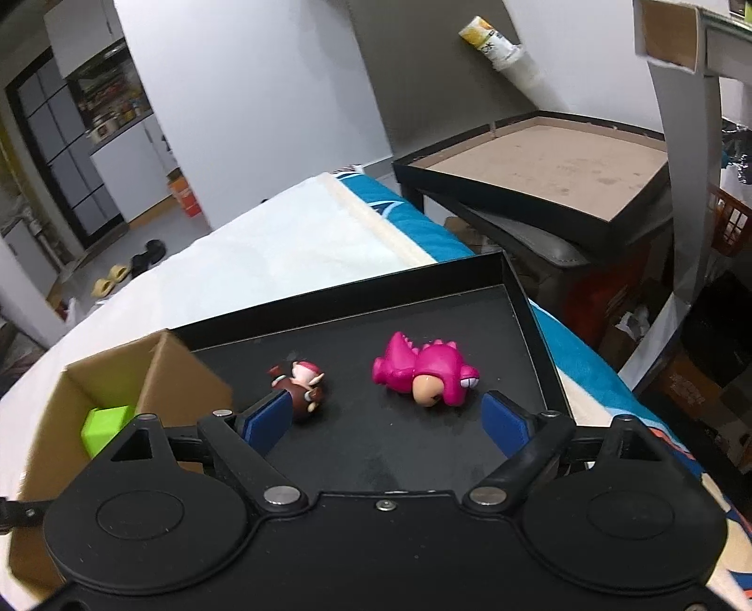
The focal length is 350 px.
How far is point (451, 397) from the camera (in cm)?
20.2
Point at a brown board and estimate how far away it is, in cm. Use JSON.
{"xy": [550, 164], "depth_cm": 46.7}
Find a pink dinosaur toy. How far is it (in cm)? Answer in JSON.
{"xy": [425, 369], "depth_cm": 21.2}
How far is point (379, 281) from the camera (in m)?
0.284
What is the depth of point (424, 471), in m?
0.196
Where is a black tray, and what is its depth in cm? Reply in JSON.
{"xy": [470, 278], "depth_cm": 28.2}
